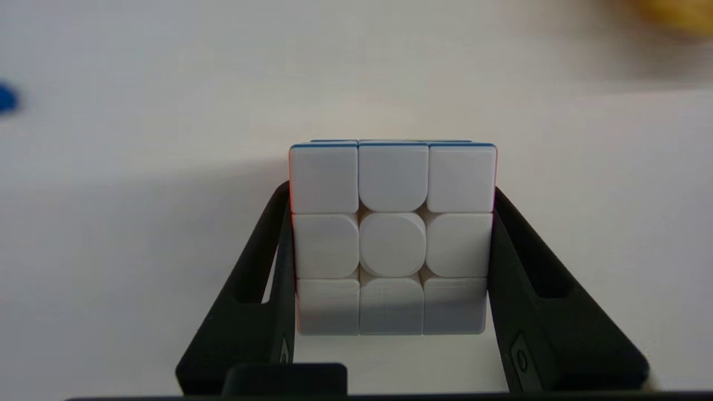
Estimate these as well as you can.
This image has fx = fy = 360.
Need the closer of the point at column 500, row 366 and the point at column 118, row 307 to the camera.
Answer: The point at column 118, row 307.
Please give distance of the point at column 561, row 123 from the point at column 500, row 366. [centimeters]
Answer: ~14.8 cm.
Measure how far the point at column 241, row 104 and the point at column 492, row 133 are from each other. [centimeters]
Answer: ~13.7 cm.
